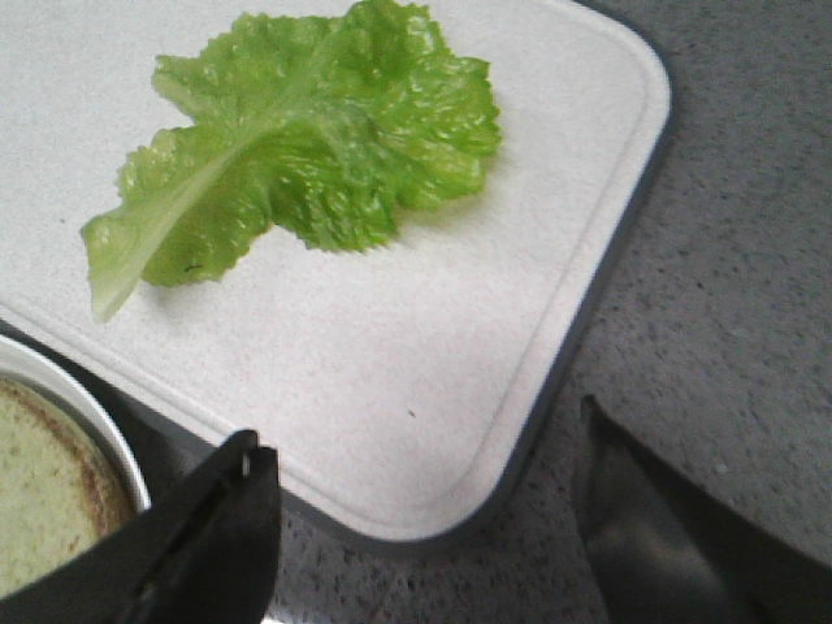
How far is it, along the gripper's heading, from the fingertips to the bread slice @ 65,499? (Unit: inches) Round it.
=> Approximately 2 in.
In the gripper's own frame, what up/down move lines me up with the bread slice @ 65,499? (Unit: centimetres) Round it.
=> Go 5 cm down.
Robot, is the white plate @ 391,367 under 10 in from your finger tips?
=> yes
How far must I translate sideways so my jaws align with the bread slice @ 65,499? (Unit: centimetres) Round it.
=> Approximately 10 cm left.
